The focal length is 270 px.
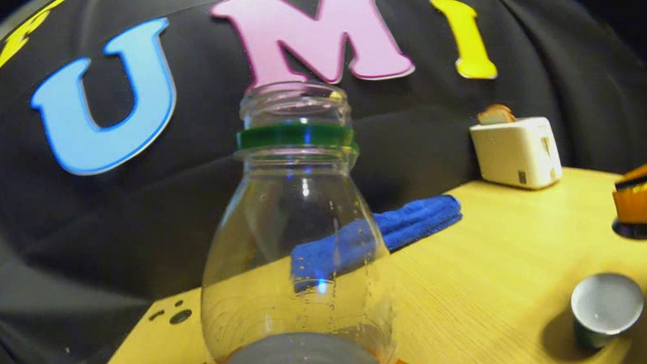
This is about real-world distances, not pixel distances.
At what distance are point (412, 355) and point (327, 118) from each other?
0.24 m

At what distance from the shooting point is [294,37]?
42.1cm

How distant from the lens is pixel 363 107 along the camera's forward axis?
48.5cm

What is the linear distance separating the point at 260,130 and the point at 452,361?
0.24 meters

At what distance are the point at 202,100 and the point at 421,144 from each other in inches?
17.10

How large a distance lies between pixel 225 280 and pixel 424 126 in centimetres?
55.0

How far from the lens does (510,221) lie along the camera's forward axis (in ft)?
1.22

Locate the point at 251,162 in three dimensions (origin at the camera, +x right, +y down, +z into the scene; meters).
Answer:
(-0.024, -0.008, 0.086)

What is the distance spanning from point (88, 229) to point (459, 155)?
82.6cm

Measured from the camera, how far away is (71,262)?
337mm

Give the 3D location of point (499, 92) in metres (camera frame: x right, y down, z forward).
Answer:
(0.492, -0.313, 0.584)

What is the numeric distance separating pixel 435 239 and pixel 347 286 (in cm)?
38.2

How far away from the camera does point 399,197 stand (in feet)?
1.76

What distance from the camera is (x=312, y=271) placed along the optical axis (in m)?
0.07

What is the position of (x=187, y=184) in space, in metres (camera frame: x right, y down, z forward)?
(-0.231, -0.004, 0.411)

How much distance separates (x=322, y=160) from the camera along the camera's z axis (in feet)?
0.28

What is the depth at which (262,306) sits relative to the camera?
0.224 ft

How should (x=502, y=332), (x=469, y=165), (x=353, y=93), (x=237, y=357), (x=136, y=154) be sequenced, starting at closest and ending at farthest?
(x=237, y=357)
(x=502, y=332)
(x=136, y=154)
(x=353, y=93)
(x=469, y=165)

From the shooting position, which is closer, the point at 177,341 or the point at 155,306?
the point at 177,341

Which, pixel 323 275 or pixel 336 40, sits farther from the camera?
pixel 336 40

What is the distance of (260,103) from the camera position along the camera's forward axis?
8.8 centimetres

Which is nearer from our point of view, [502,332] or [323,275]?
[323,275]

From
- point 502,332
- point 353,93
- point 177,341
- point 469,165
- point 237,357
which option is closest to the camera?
point 237,357
